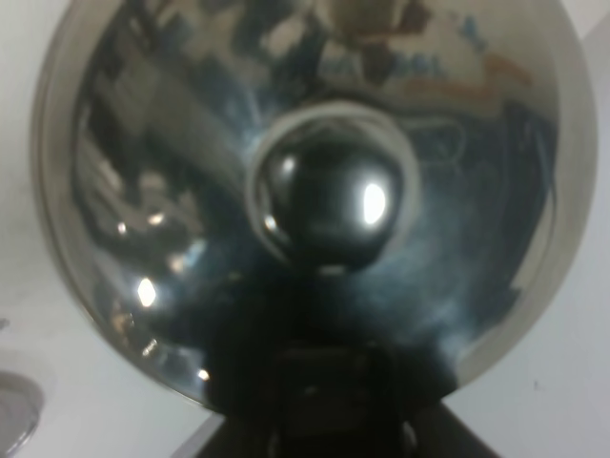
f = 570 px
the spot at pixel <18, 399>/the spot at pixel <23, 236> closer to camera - the spot at pixel <23, 236>
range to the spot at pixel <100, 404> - 32 cm
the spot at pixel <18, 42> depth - 16 cm
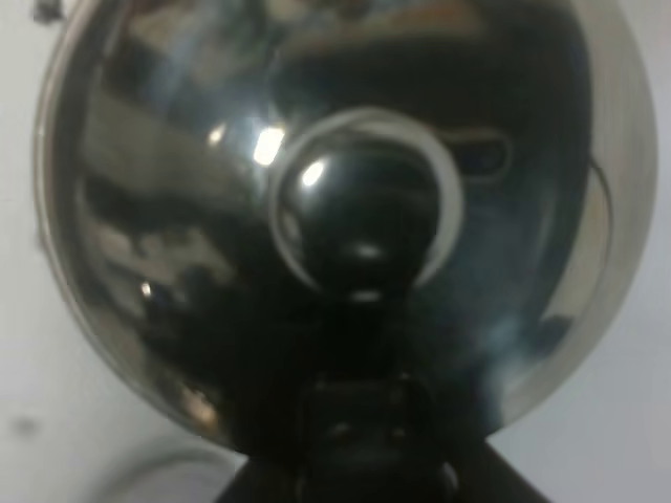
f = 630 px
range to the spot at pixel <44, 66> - 22 cm
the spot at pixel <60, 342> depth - 27 cm
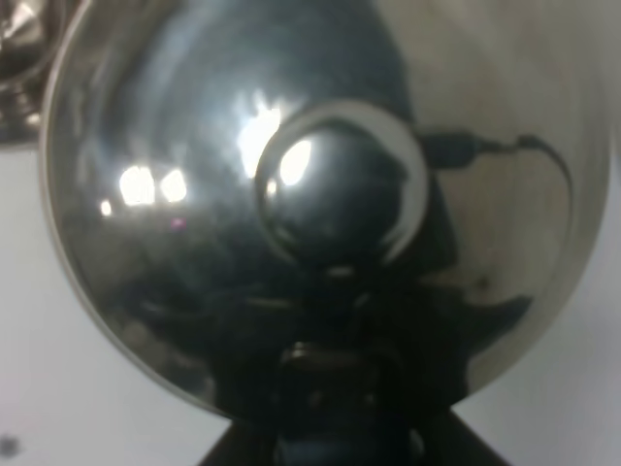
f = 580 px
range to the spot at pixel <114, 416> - 26 cm
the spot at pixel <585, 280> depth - 34 cm
